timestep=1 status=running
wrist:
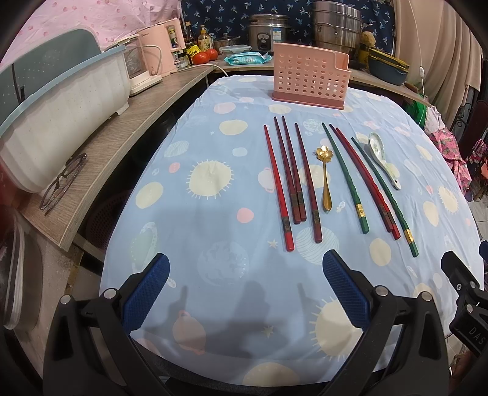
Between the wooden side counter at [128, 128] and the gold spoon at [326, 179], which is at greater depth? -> The wooden side counter
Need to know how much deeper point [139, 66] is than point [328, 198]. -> 232 mm
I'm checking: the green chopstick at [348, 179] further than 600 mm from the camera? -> No
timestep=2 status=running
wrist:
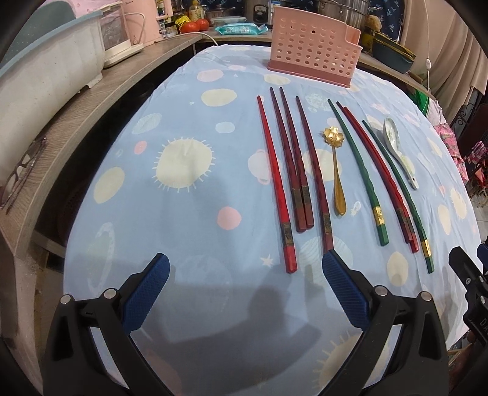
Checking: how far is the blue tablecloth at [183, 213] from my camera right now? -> 155 mm
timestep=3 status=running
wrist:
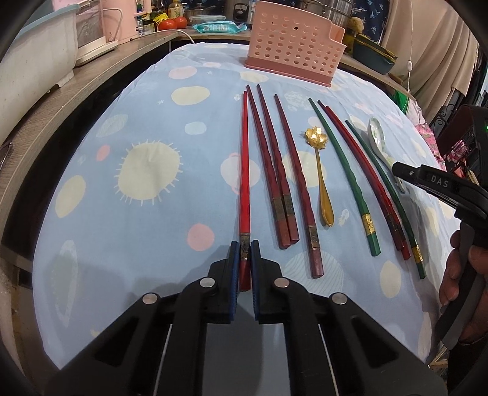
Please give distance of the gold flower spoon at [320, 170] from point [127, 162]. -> 188 mm
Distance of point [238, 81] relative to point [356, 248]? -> 273 mm
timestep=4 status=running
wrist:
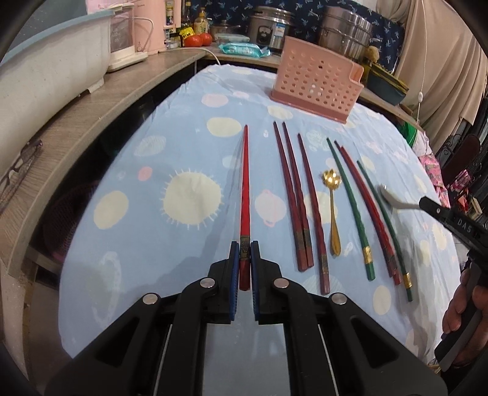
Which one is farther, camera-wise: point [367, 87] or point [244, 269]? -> Point [367, 87]
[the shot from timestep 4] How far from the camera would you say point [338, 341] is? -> 42 mm
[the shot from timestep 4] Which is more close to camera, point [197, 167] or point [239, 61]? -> Point [197, 167]
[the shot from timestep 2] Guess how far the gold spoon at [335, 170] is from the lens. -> 183 mm
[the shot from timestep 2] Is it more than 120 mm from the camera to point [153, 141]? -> Yes
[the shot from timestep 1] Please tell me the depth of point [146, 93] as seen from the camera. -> 450 mm
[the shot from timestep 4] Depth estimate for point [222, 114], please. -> 289 mm
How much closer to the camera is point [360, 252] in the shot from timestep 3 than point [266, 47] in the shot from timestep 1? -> 613 mm
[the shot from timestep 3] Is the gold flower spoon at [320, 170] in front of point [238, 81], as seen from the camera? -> Yes
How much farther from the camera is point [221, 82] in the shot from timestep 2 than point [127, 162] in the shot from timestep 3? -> 126 mm
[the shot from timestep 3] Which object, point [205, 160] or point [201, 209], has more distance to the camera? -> Point [205, 160]
